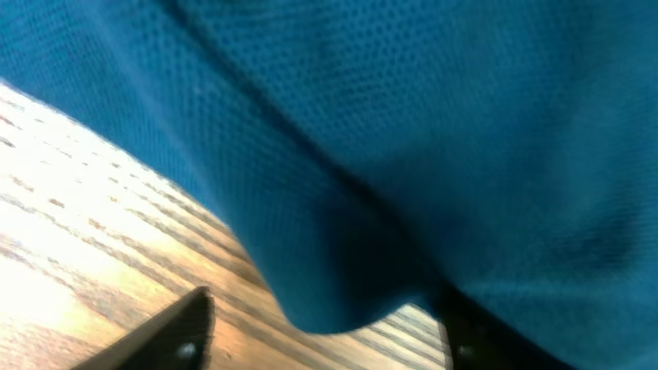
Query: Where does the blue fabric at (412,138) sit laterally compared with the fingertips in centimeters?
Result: Right 2.2 centimeters.
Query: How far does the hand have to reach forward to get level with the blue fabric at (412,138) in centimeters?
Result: Approx. 1.0 centimeters.
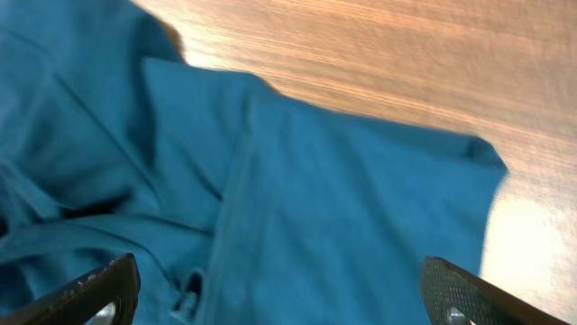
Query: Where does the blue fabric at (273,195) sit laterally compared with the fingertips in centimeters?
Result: Left 1.0 centimeters.
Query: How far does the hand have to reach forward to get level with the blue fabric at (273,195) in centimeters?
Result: Approx. 11.6 centimeters.
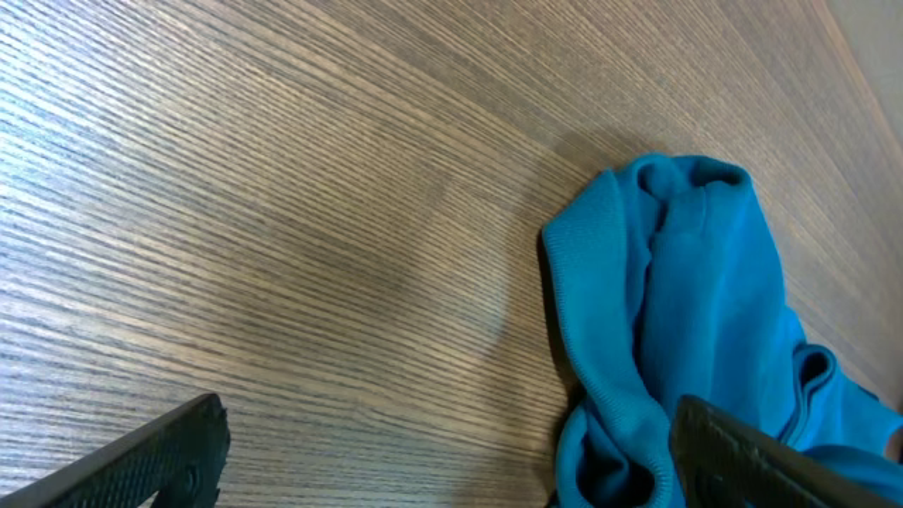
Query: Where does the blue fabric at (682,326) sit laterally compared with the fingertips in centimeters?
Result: Right 10.3 centimeters.
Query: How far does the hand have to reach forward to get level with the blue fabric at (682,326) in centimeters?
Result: Approx. 9.8 centimeters.
